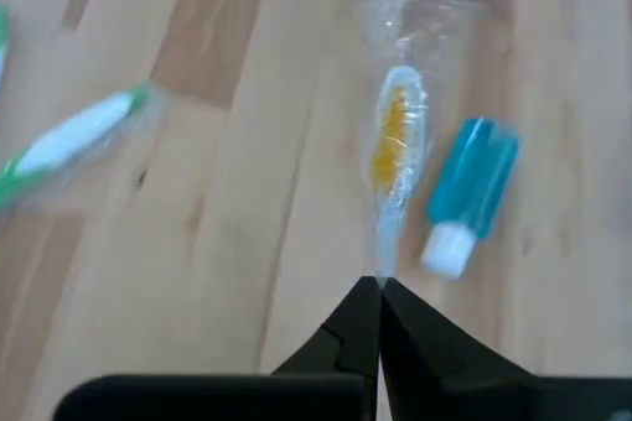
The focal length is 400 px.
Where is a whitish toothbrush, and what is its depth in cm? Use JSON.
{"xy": [68, 141], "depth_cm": 19.7}
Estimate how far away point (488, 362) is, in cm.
6.2
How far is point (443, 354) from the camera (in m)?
0.064
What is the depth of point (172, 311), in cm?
19.1
